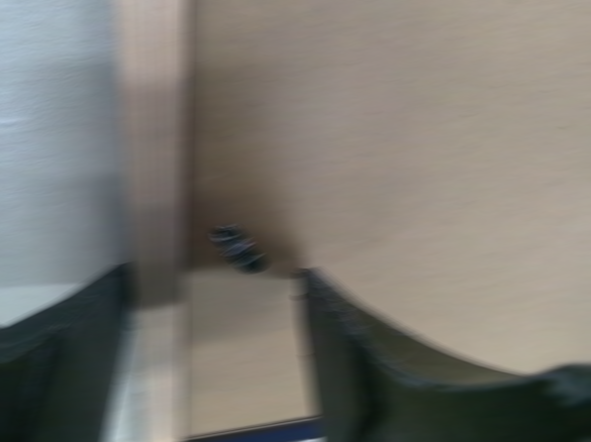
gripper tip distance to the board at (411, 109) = 3 inches
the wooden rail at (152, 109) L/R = left
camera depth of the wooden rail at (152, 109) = 4 inches
